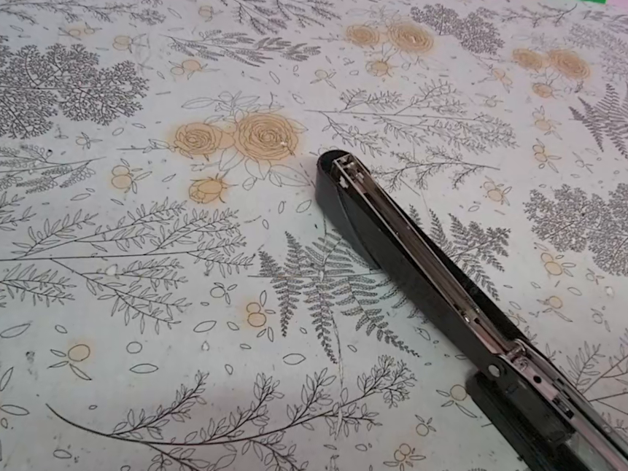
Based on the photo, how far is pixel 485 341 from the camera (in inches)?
8.77

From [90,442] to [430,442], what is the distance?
0.15m

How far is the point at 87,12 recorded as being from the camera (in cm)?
37.6

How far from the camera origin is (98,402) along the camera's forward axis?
0.22 meters

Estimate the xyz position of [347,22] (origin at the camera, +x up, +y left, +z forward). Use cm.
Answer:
(16.1, -3.0, 41.6)

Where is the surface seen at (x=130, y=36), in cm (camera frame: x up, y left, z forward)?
(12.6, 12.3, 36.7)

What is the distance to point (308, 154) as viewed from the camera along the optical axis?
0.32m

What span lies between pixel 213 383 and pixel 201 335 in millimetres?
24

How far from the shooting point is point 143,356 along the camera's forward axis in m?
0.23

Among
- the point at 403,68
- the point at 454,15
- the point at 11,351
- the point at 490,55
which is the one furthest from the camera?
the point at 454,15

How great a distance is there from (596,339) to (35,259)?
299mm

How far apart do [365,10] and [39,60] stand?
246 mm

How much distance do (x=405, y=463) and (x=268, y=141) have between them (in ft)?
0.66

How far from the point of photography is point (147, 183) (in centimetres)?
29.1

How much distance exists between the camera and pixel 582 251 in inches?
11.77

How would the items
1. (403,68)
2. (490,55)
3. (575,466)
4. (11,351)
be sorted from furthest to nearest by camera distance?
1. (490,55)
2. (403,68)
3. (11,351)
4. (575,466)

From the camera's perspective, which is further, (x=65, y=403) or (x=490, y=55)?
(x=490, y=55)

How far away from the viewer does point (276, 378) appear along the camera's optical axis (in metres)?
0.23

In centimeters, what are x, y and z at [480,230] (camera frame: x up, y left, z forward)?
(0.2, -10.5, 30.0)

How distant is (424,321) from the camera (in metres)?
0.26

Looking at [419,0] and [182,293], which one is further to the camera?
[419,0]

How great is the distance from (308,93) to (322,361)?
0.19 m

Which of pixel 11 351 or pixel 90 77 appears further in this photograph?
pixel 90 77
